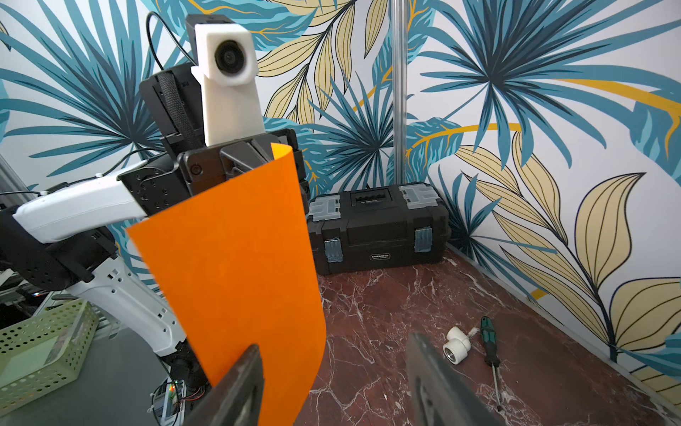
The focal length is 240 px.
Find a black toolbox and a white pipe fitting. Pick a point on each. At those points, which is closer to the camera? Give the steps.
Black toolbox: pixel (384, 227), depth ≈ 66.2 cm
White pipe fitting: pixel (457, 347), depth ≈ 50.3 cm
Depths: 50.3 < 66.2
Answer: white pipe fitting
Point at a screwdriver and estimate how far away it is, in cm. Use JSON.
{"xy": [488, 332], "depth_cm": 52.3}
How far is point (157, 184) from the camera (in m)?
0.266
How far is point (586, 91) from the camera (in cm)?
41.0
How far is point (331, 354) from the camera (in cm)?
56.2
